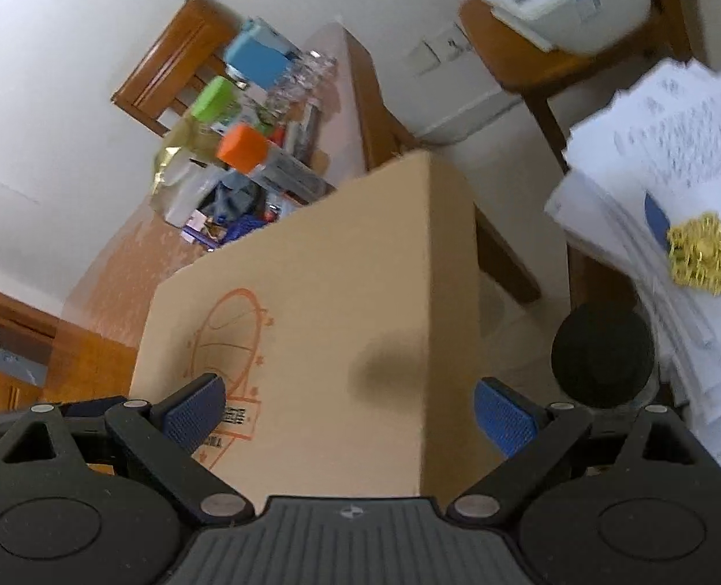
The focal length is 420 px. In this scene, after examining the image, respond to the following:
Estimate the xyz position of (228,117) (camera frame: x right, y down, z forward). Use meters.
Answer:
(-0.119, -0.158, 0.354)

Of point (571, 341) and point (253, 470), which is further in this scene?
point (571, 341)

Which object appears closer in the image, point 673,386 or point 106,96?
point 673,386

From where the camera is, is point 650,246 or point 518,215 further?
point 518,215

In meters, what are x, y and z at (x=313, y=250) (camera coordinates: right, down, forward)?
(-0.023, -0.021, 0.213)

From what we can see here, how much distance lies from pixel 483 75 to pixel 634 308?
0.945 meters

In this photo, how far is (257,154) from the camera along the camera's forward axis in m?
0.244

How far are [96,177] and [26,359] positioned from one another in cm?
176.8

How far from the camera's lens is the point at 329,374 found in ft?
0.577

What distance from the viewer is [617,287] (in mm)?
408

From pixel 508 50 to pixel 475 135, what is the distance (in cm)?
53.1

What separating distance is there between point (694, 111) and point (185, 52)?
3.314 ft

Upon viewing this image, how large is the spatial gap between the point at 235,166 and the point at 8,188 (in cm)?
160.6

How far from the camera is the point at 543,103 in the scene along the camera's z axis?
0.668 metres

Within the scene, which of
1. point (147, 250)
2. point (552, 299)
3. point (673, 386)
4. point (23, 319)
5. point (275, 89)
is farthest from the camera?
point (23, 319)

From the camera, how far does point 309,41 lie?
429 mm

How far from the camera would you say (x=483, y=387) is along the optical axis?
0.364 feet

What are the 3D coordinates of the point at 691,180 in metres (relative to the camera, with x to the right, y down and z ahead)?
(0.297, -0.097, 0.292)

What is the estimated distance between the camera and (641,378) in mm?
277

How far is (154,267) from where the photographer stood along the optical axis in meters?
0.463

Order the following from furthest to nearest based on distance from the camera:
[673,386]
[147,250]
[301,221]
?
1. [147,250]
2. [673,386]
3. [301,221]

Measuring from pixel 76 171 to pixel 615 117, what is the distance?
1.490 m

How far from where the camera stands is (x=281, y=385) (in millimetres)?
193
